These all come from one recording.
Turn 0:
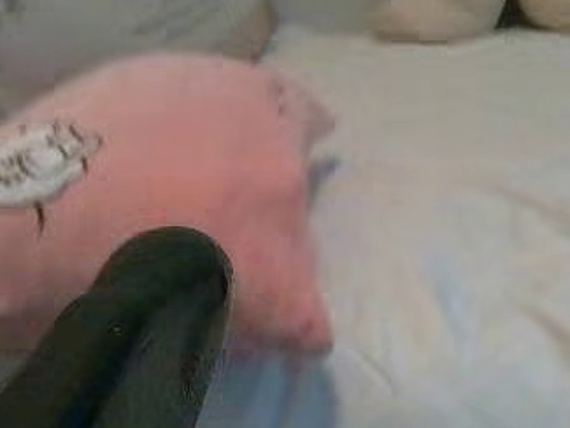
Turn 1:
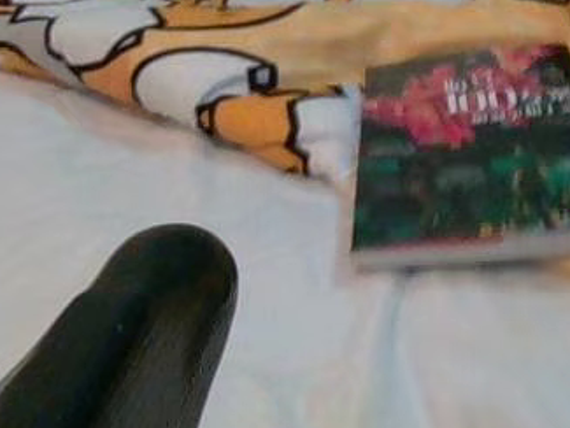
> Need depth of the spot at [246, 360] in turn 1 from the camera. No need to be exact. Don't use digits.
Thirty-two centimetres.
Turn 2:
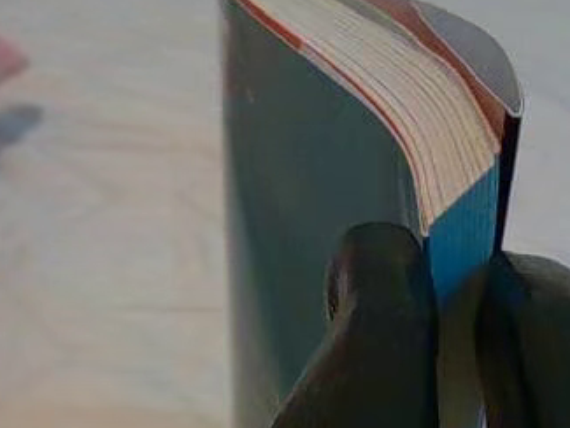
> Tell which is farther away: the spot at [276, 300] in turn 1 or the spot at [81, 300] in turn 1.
The spot at [276, 300] in turn 1.
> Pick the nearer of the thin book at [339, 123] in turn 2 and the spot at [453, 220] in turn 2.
The spot at [453, 220] in turn 2.
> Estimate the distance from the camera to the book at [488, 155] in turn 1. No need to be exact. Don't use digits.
Thirty-eight centimetres.
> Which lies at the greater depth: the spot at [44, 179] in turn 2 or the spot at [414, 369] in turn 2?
The spot at [44, 179] in turn 2.
